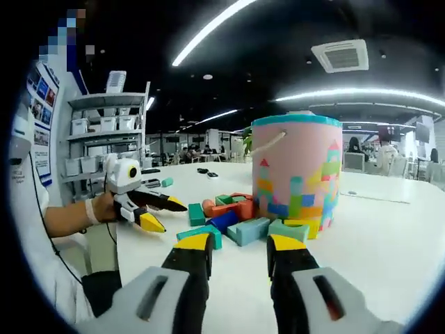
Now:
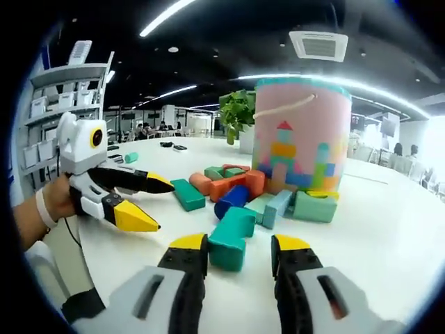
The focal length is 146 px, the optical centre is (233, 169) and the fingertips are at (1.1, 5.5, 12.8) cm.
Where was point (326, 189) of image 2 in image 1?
[305, 218]
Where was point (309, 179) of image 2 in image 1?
[286, 209]
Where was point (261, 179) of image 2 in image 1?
[248, 208]
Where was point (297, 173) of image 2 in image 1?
[275, 204]
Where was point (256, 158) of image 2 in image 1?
[253, 189]
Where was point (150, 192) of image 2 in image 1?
[170, 210]
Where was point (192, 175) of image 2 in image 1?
[204, 201]
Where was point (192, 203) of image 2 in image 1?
[195, 220]
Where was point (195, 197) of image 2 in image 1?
[197, 217]
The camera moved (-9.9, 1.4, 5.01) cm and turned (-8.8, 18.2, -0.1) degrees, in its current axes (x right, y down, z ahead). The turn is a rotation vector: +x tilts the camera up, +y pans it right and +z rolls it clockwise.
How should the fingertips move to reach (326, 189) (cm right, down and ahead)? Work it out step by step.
In image 1: (305, 218)
Lens distortion: too large to triangulate
Depth by eye ≈ 19.4 cm
Right of the camera ≈ 14.5 cm
Down from the camera ≈ 3.1 cm
Offset = (right, down, depth) − fingertips = (14.5, 3.1, 19.4) − (1.1, 5.5, 12.8) = (13.4, -2.4, 6.6) cm
Is that point where the fingertips would close? no
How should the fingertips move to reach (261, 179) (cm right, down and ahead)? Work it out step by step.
In image 1: (248, 208)
Lens distortion: small
Without the rotation = (248, 208) rotated by (8.8, -18.2, 0.1) degrees = (201, 185)
Shift in x = 201 − 261 = -60 px
Pixels from centre = 201 − 233 = -32 px
Depth = (focal length × move right − pixels from centre × move ahead) / shift = (146 × (-9.9) − (-32) × 5.01) / (-60) = (-1445.4 − (-160.32)) / (-60) = -1285.08 / (-60) = 21.4 cm
Right of the camera = (x − centre x) × depth / focal length = (261 − 233) × 21.4 / 146 = 4.1 cm
Down from the camera = (y − centre y) × depth / focal length = (179 − 169) × 21.4 / 146 = 1.5 cm
Offset = (right, down, depth) − fingertips = (4.1, 1.5, 21.4) − (1.1, 5.5, 12.8) = (3.0, -4.0, 8.6) cm
Is that point where the fingertips would close? no
